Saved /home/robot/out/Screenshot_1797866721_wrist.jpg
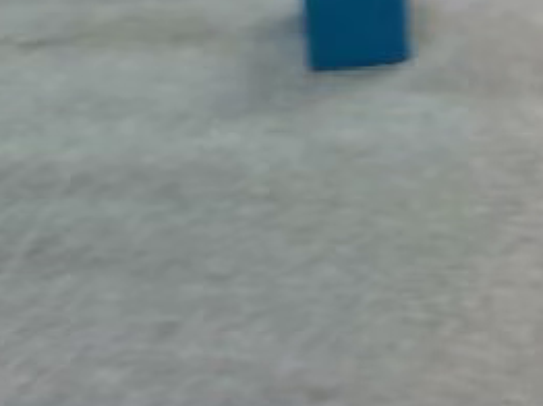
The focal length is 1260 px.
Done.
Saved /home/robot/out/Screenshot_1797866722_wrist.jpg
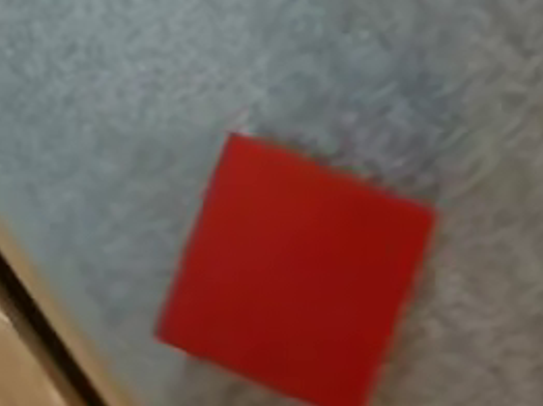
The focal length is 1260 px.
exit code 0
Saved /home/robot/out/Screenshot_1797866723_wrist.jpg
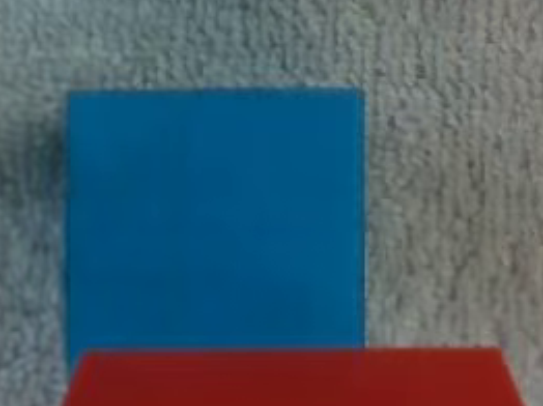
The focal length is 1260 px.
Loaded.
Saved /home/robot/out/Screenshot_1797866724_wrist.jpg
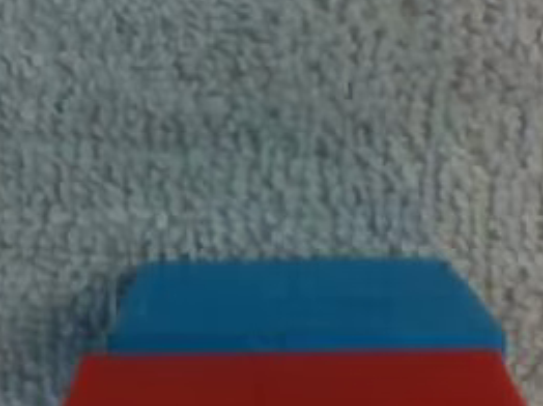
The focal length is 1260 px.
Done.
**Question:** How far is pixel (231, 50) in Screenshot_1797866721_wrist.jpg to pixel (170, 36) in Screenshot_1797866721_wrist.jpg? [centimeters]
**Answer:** Approximately 2.9 cm

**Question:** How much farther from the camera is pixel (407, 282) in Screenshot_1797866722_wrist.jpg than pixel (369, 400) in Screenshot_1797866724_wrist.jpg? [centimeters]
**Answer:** 11.0 cm

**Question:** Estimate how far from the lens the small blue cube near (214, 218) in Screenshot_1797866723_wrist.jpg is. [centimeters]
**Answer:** Approximately 17.0 cm

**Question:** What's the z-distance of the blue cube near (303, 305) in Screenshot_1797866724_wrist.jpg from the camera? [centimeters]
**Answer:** Approximately 13.3 cm

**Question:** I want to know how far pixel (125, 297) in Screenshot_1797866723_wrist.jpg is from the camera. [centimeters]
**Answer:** Approximately 16.9 cm

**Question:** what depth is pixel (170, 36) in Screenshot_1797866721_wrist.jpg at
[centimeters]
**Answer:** Approximately 52.7 cm

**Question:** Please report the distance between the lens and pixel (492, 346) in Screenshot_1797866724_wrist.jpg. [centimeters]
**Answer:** Approximately 12.6 cm

